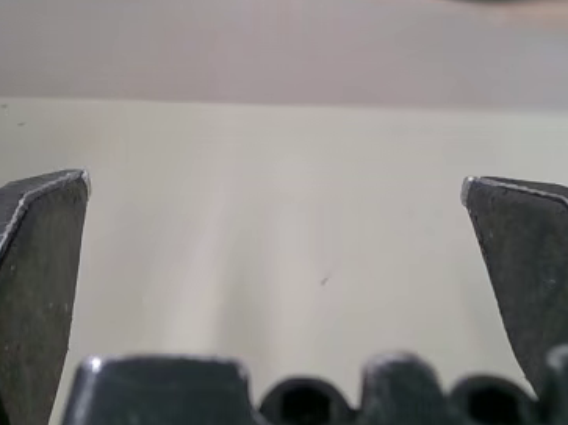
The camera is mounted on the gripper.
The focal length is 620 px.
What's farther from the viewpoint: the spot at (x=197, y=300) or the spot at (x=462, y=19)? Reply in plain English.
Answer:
The spot at (x=462, y=19) lies farther out.
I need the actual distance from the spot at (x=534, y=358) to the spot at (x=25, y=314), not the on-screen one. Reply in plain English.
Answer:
Just about 66 mm.
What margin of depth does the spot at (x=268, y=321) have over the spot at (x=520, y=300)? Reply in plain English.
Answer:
Roughly 77 mm.
